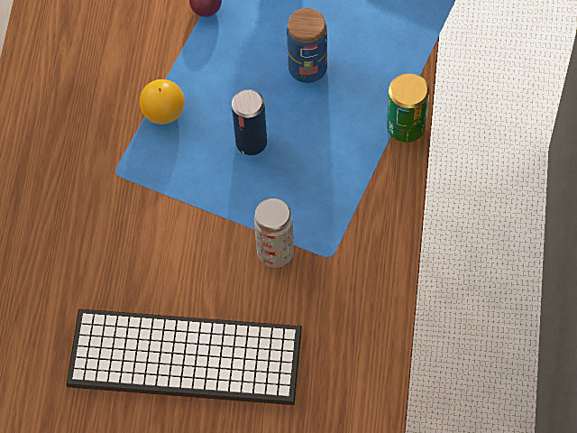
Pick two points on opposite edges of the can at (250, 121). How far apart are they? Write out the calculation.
Actual span ~ 5.1 cm
Edge pixels: (234, 123), (265, 121)
Span in the image = sqrt((265 - 234)**2 + (123 - 121)**2) = 31 px
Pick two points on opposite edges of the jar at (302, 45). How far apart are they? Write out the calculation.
Actual span ~ 6.4 cm
Edge pixels: (288, 45), (326, 45)
Span in the image = 326 - 288 = 38 px
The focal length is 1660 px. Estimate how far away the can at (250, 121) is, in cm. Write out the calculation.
Distance from the camera = focal length * actual span / span in the image = 1660 * 5.1 / 31 = 273.1 cm
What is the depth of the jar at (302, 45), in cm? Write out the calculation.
Distance from the camera = focal length * actual span / span in the image = 1660 * 6.4 / 38 = 279.6 cm
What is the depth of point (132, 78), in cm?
285.8
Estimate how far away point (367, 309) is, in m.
2.653
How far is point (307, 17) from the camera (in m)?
2.738
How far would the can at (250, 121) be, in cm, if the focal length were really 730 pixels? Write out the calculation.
Distance from the camera = focal length * actual span / span in the image = 730 * 5.1 / 31 = 120.1 cm
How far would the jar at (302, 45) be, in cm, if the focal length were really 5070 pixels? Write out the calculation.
Distance from the camera = focal length * actual span / span in the image = 5070 * 6.4 / 38 = 853.9 cm
